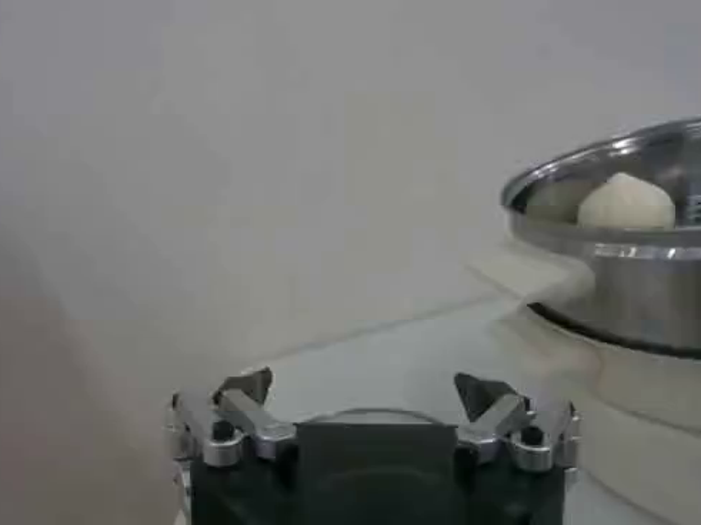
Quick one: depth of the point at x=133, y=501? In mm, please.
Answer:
The estimated depth of the point at x=133, y=501 from the camera is 821 millimeters.
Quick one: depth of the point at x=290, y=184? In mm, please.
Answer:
The estimated depth of the point at x=290, y=184 from the camera is 631 millimeters.
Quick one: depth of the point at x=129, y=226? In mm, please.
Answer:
The estimated depth of the point at x=129, y=226 from the camera is 642 millimeters.
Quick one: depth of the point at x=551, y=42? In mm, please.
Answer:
The estimated depth of the point at x=551, y=42 from the camera is 575 millimeters.
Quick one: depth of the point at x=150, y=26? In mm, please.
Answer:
The estimated depth of the point at x=150, y=26 from the camera is 558 millimeters.
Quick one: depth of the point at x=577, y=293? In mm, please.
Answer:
The estimated depth of the point at x=577, y=293 from the camera is 274 millimeters.
